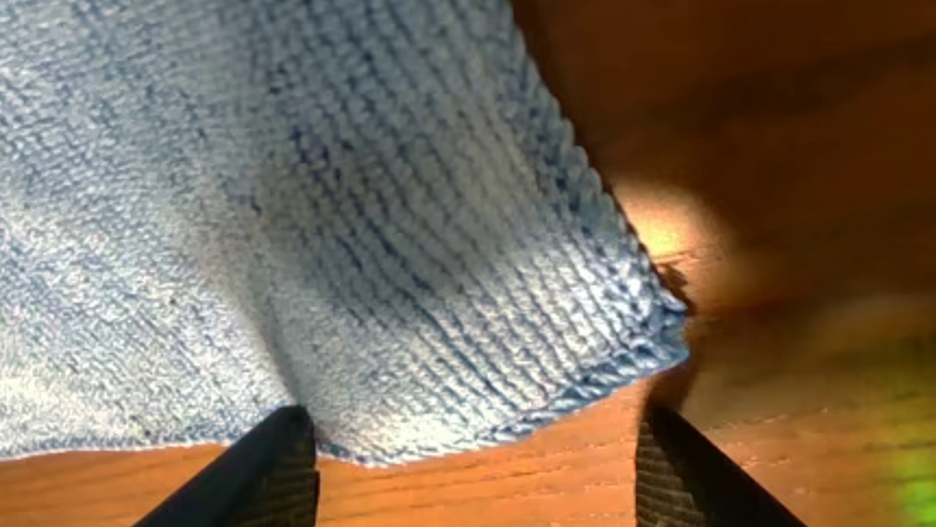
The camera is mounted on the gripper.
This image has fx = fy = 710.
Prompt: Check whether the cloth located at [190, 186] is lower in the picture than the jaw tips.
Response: no

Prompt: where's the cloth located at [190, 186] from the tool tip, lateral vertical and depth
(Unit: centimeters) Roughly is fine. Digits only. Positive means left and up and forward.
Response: +3, +4, +0

